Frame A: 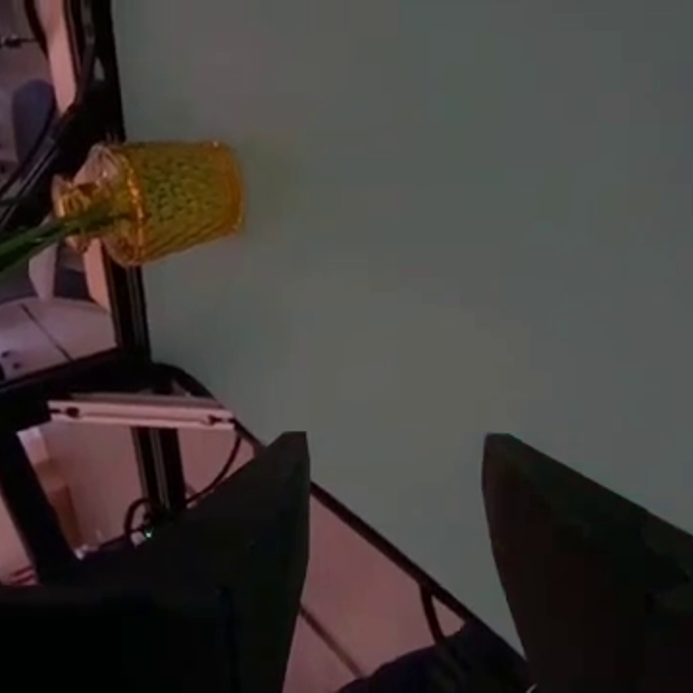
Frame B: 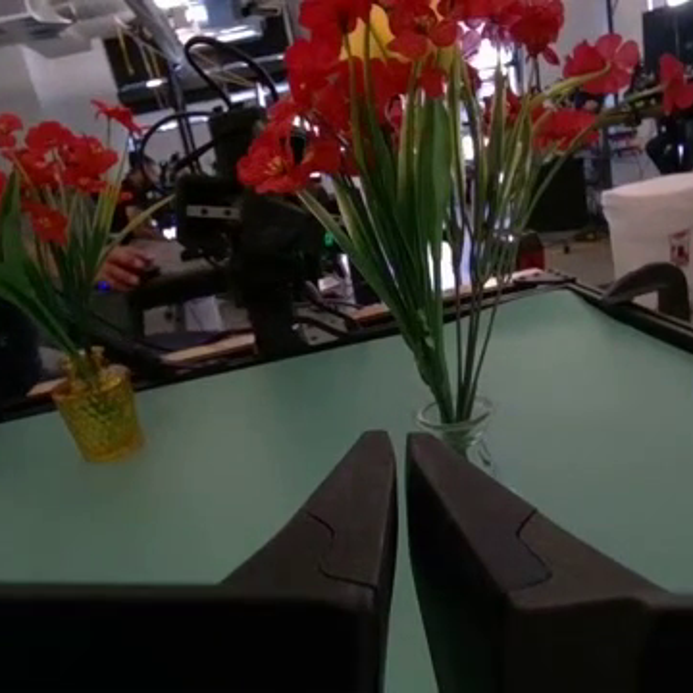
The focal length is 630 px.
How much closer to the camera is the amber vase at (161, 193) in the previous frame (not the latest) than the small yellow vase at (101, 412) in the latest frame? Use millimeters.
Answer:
226 mm
